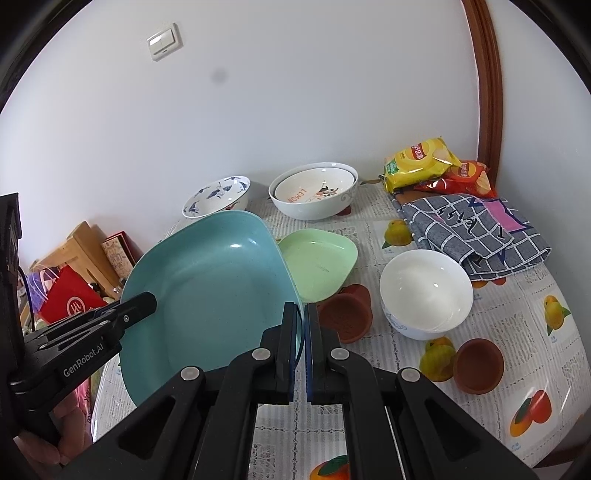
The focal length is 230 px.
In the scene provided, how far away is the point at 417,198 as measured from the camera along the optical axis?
448 mm

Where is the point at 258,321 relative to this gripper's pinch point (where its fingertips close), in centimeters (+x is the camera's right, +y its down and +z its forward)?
(-2.8, 0.8, 1.0)

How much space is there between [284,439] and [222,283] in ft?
0.654

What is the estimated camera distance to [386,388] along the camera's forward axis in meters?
0.061

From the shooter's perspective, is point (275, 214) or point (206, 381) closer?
point (206, 381)

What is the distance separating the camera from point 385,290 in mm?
260

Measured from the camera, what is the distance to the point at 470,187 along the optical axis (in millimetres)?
375

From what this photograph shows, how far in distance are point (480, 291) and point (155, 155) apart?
0.829 metres

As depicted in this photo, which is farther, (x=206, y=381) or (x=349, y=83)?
(x=349, y=83)

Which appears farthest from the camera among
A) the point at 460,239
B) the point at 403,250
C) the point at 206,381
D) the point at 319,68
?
the point at 319,68

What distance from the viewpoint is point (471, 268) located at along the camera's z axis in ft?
0.889

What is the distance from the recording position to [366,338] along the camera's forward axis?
0.894 ft

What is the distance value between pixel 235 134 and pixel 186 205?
0.219 meters

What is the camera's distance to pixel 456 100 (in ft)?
1.318

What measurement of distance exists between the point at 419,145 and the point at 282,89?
0.346 meters

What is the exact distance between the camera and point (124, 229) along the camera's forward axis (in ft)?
2.309

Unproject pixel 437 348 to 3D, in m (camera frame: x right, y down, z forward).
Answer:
(0.174, 0.123, 0.233)

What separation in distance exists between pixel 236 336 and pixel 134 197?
756 millimetres

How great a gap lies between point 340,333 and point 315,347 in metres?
0.201

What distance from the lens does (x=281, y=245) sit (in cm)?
40.5

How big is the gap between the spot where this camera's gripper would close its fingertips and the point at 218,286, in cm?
6.9

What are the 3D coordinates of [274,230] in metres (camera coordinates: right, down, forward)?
(-0.055, -0.045, 0.483)

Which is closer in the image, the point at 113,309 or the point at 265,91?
the point at 113,309

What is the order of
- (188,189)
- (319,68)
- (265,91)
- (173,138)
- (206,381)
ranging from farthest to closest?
(188,189) > (173,138) > (265,91) > (319,68) > (206,381)

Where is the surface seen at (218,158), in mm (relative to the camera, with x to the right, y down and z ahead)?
(-222, -253, 552)

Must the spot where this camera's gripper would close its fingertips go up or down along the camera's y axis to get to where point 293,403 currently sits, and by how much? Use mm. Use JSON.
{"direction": "down", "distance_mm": 145}

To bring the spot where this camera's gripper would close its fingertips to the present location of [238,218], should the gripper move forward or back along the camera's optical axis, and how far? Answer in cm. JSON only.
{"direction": "forward", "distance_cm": 3.5}
